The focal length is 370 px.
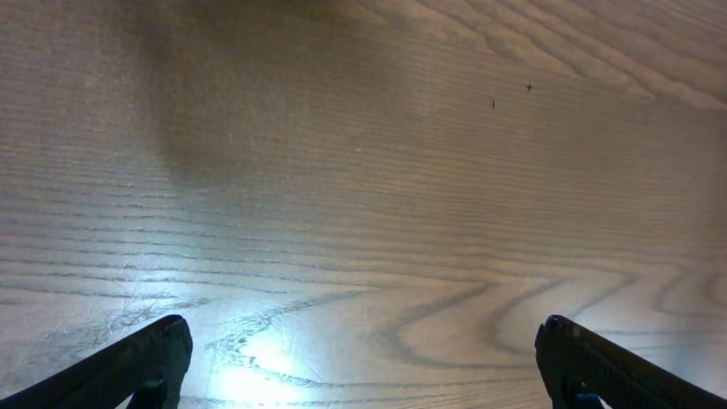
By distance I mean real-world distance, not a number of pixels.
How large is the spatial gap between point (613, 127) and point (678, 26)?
0.125 metres

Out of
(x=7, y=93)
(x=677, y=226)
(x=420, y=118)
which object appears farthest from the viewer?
(x=677, y=226)

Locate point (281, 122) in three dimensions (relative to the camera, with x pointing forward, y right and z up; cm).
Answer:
(22.6, -5.2, 5.1)

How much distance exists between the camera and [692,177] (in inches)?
15.63

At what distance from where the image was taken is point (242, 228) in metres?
0.226

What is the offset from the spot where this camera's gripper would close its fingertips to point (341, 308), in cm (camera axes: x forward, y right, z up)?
(16.5, -1.7, -3.9)

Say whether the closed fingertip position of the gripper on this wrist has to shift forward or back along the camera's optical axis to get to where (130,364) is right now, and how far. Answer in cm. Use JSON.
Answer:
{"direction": "back", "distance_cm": 2.4}

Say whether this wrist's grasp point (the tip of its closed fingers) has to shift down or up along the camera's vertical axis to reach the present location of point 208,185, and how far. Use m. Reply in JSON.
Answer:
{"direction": "up", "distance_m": 0.045}

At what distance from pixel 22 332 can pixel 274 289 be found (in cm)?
13.0

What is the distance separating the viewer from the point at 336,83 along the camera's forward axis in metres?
0.235

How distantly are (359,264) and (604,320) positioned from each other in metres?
0.285

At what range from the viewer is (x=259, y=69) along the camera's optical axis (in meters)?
0.217

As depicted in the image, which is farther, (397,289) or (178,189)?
(397,289)

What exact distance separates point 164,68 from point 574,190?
1.084 ft

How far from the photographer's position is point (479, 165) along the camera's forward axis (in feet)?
0.942

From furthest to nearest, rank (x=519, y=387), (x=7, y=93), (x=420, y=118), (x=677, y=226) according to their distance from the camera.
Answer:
(x=677, y=226), (x=519, y=387), (x=420, y=118), (x=7, y=93)

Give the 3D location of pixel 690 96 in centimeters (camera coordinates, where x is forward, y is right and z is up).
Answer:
(37.5, 33.2, 11.2)

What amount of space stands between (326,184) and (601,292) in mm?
307

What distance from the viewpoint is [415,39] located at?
0.825 ft

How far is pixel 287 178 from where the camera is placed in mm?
232

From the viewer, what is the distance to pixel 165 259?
0.213 meters

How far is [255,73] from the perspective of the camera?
216mm

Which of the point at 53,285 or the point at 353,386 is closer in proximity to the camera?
the point at 53,285

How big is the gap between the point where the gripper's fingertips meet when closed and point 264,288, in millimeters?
157

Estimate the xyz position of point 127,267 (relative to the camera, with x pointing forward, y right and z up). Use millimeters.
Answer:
(206, -134, -35)

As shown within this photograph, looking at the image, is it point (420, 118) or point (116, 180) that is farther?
point (420, 118)

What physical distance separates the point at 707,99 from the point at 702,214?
0.417ft
